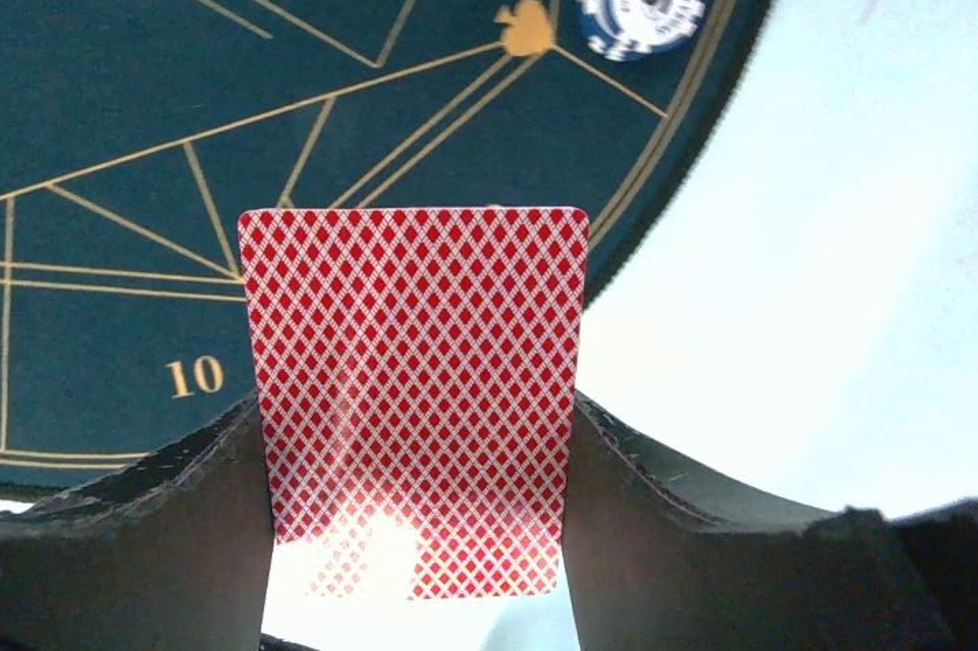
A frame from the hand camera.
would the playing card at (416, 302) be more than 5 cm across yes
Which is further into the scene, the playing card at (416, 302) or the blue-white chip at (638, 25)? the blue-white chip
